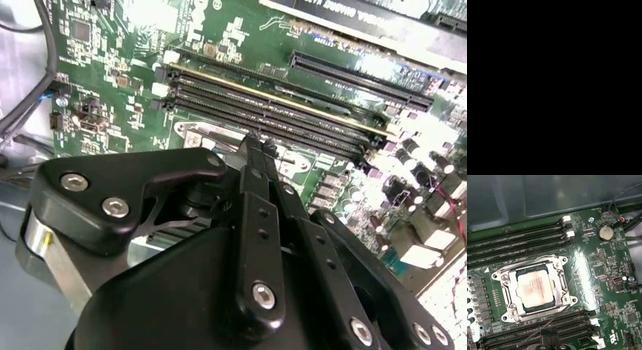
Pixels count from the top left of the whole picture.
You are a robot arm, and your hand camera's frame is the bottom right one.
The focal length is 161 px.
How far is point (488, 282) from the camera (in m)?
0.208
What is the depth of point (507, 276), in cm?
20.5
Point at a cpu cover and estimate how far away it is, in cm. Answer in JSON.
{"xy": [509, 286], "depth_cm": 20.5}
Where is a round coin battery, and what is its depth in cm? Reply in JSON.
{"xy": [605, 232], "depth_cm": 22.0}
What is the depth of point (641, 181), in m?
0.186
